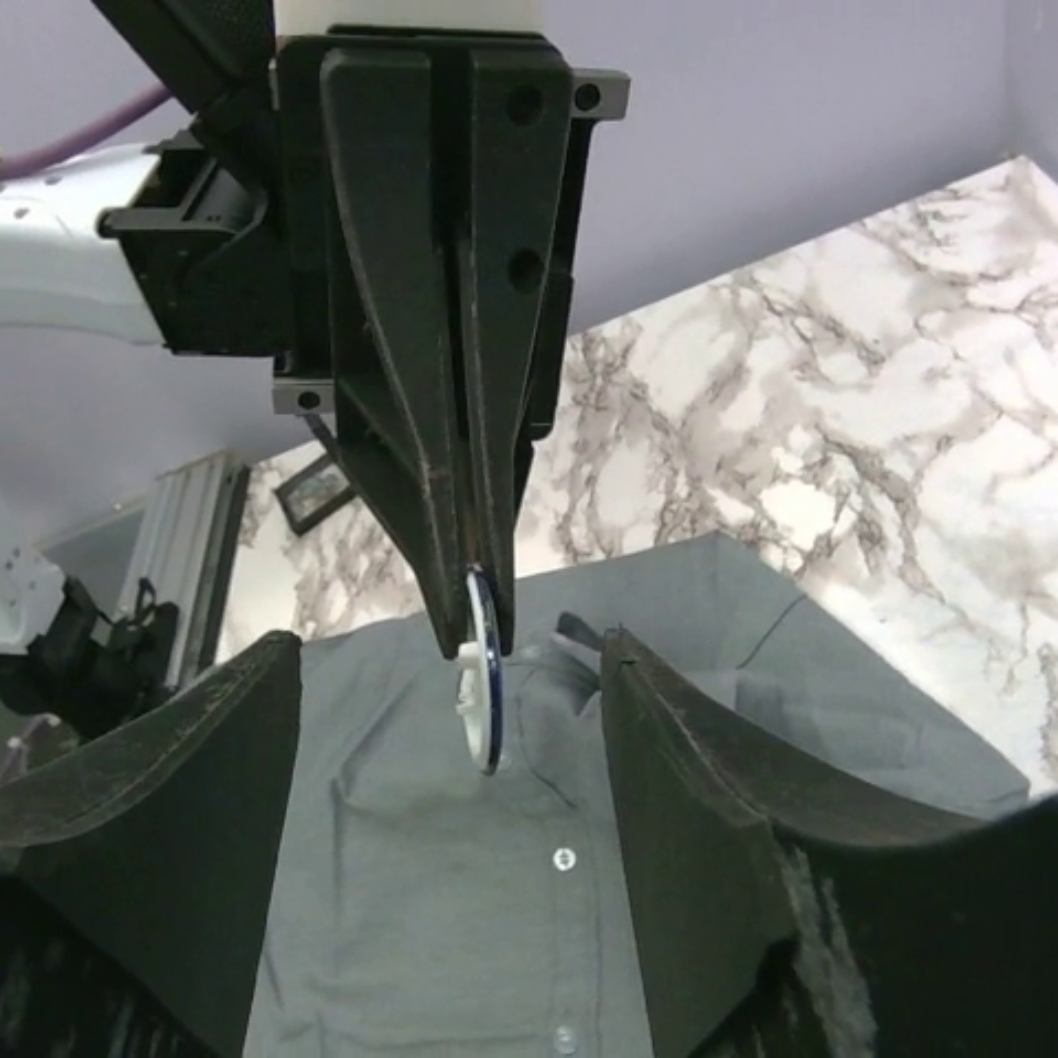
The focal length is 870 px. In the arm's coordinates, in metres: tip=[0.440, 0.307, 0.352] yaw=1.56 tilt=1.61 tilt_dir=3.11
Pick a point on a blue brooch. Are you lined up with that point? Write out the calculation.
Blue brooch: at (479, 675)
Going straight down, the gripper lands at: (762, 1050)
Error right in the picture ≈ -0.005 m
Error up in the picture ≈ 0.012 m
Picture right, in the arm's axes = (cos(yaw), sin(yaw)) = (cos(1.56), sin(1.56)) = (0.011, 1.000)
Picture up, in the arm's axes = (-sin(yaw), cos(yaw)) = (-1.000, 0.011)
Move = error right × picture right + error up × picture up = -0.005 × (0.011, 1.000) + 0.012 × (-1.000, 0.011) = (-0.012, -0.005) m
New position = tip + move = (0.440, 0.307) + (-0.012, -0.005) = (0.428, 0.302) m
Distance to move = √((-0.012)² + (-0.005)²) = 0.013 m
Lined up (within 0.02 m)? 0.013 < 0.02, so yes
